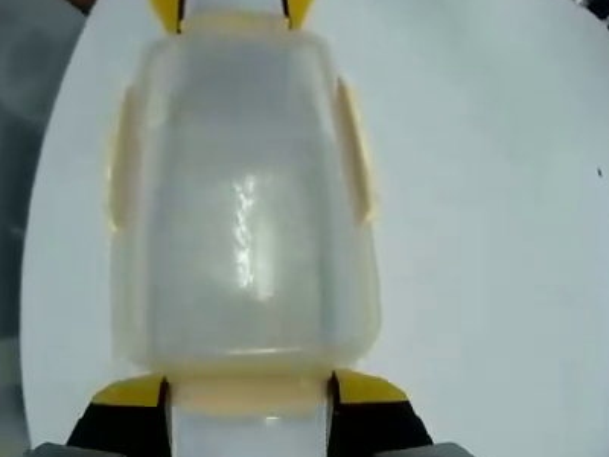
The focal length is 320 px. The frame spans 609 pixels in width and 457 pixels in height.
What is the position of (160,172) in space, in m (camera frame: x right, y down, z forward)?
(-0.083, -0.033, 0.173)

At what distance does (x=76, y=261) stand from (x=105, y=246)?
0.026 metres

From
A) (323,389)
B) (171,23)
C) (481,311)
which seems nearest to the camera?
(323,389)

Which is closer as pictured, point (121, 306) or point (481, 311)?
point (121, 306)

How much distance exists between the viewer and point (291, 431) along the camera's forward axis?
17.2 centimetres

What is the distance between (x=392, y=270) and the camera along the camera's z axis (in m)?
0.204

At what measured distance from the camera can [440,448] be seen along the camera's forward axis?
6.1cm

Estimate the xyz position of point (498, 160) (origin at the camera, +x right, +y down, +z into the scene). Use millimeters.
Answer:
(170, -56, 239)

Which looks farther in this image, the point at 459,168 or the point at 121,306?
the point at 459,168

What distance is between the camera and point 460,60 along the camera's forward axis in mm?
266

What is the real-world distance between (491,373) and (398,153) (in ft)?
0.587

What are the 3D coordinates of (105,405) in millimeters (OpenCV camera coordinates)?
(-55, 53, 71)

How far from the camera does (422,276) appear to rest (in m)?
0.205

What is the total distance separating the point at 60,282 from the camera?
17.7 centimetres

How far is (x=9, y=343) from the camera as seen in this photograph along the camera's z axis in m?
0.165

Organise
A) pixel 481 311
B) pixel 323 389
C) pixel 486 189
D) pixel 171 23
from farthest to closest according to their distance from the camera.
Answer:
pixel 486 189, pixel 481 311, pixel 171 23, pixel 323 389

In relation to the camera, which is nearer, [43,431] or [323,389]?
[323,389]

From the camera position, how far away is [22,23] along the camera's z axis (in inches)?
6.81

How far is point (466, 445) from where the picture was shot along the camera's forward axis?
17.8cm

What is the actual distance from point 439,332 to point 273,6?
310 millimetres

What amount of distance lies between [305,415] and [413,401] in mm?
72

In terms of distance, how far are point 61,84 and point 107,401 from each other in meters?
0.288

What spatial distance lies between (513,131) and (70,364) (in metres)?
0.413
